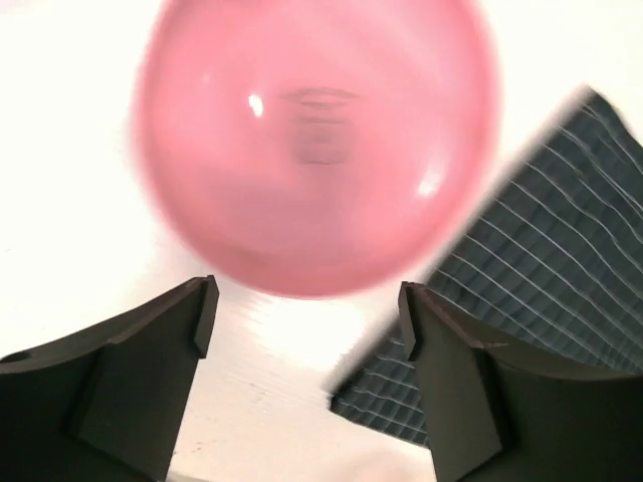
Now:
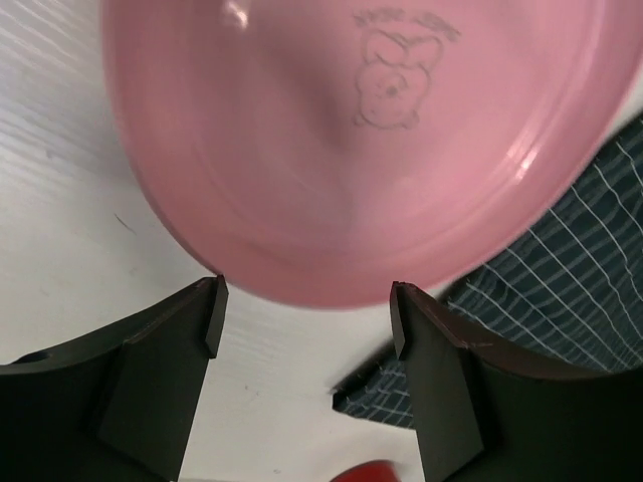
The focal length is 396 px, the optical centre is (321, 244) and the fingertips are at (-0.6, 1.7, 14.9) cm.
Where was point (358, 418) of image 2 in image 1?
[354, 421]
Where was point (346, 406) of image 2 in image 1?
[341, 407]
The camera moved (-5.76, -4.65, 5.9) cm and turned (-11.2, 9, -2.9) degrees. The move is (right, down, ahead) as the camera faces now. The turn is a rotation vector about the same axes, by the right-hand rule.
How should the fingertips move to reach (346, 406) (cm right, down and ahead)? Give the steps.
In image 1: (341, 407)
Lens distortion: small
With the camera's turn undone = (341, 407) rotated by (11.2, -9, 2.9) degrees = (273, 322)
Shift in y = 322 - 406 = -84 px
Pixels from centre = 322 - 244 = 78 px
Depth = (focal length * move down - pixels from centre * move ahead) / shift = (396 * (-4.65) - 78 * 5.9) / (-84) = (-1841.4 - 460.2) / (-84) = -2301.6 / (-84) = 27.4 cm
Right of the camera = (x - centre x) * depth / focal length = (346 - 321) * 27.4 / 396 = 1.7 cm
Down from the camera = (y - centre y) * depth / focal length = (406 - 244) * 27.4 / 396 = 11.2 cm
Offset = (right, down, depth) - fingertips = (1.7, 11.2, 27.4) - (-0.6, 1.7, 14.9) = (2.3, 9.5, 12.5) cm
Between the fingers? no
